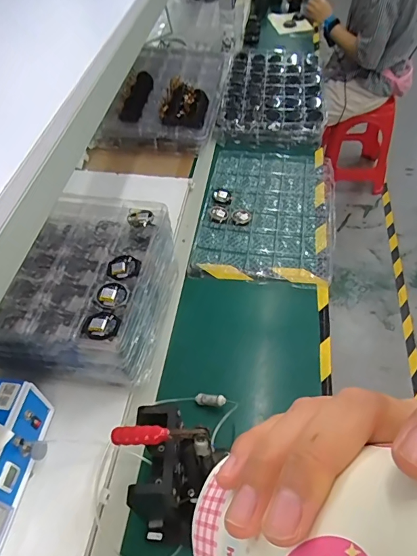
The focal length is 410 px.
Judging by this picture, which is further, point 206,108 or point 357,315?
point 357,315

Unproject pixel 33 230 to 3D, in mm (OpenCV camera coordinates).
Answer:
(-173, -46, 428)

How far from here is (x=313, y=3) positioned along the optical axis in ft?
6.971

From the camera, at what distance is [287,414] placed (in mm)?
152

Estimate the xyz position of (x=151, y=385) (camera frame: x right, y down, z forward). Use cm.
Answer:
(-10.2, 19.3, 73.0)

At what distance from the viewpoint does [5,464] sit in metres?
0.569

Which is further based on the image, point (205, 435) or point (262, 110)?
point (262, 110)

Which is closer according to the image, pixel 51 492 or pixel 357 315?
pixel 51 492

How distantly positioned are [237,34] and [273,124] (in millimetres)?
660

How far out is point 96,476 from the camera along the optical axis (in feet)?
1.999

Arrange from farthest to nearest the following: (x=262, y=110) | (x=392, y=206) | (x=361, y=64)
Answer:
(x=392, y=206), (x=361, y=64), (x=262, y=110)

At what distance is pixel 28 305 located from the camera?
67.5cm

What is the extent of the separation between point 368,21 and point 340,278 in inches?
40.66

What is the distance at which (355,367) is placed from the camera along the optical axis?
5.152 ft

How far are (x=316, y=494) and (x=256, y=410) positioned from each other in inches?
23.59

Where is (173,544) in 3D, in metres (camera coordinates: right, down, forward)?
(-0.049, 0.375, 0.556)

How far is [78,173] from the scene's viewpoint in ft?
3.534

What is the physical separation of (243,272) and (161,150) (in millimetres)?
513

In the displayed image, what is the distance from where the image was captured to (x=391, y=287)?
180.3cm

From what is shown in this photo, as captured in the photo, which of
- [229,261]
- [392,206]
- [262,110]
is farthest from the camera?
[392,206]

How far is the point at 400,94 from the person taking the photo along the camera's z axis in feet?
6.328

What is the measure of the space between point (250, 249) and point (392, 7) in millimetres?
1358

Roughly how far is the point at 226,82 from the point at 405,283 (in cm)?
113.0
